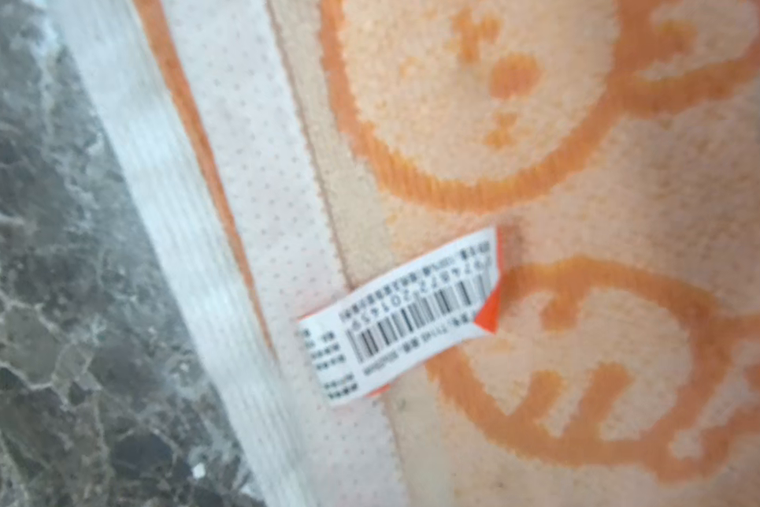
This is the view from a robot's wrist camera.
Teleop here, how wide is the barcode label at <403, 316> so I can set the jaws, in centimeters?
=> My estimate is 1.7 centimeters.
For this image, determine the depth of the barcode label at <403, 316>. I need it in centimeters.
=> I'd estimate 9.3 centimeters.
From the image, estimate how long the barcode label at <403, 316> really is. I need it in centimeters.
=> It's about 3.7 centimeters long.
